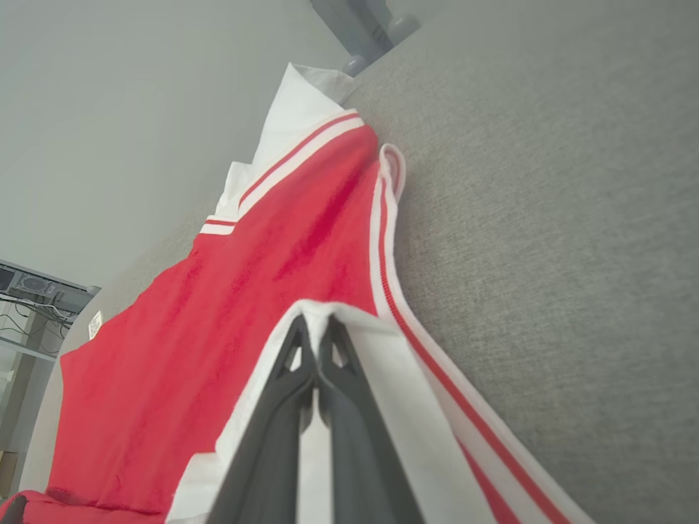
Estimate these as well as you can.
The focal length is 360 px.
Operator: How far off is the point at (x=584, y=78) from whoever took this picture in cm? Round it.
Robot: 15
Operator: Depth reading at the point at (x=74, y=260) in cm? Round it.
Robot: 79
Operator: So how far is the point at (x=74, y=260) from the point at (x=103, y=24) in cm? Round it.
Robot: 59
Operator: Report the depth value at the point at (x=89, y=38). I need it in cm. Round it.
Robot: 43
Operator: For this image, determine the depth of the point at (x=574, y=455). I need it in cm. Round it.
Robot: 10
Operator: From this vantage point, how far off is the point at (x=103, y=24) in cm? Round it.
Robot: 42
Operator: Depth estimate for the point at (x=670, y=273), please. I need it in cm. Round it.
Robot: 10
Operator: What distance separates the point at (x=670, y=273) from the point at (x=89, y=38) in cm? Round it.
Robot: 60
